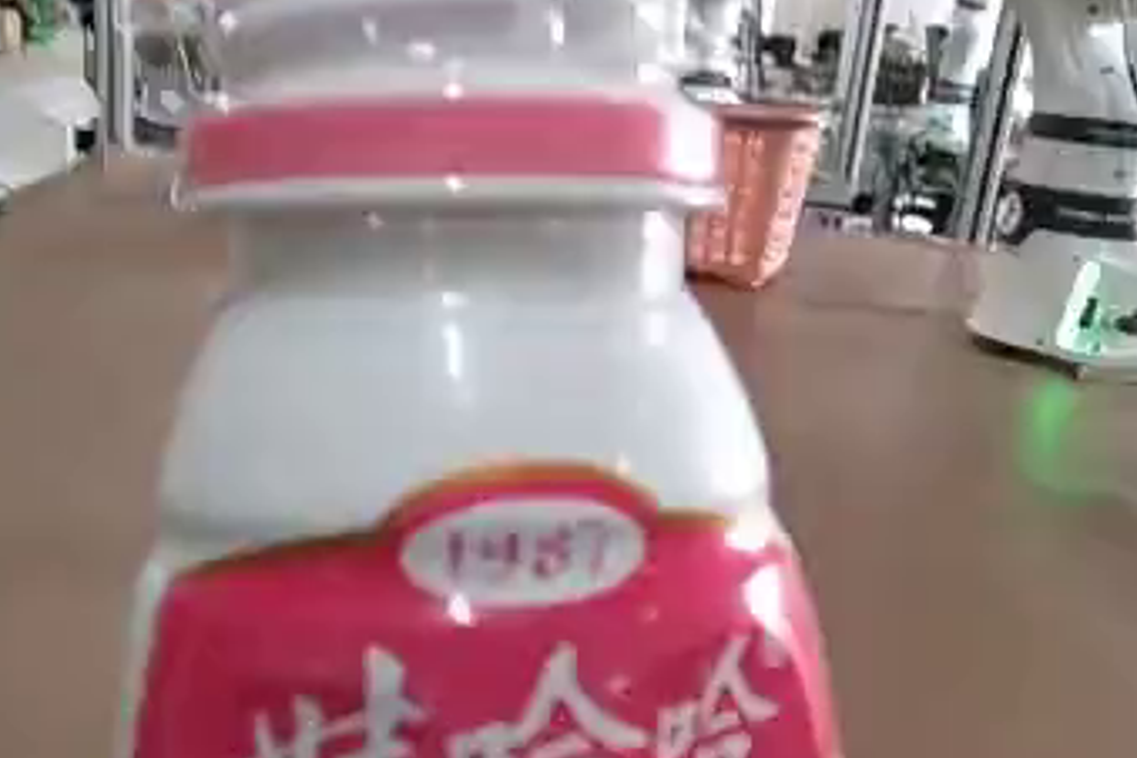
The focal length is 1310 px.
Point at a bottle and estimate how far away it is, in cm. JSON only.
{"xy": [488, 712], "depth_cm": 7.4}
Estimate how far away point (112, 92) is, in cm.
157.8
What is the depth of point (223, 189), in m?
0.084
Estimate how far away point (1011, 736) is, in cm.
49.9
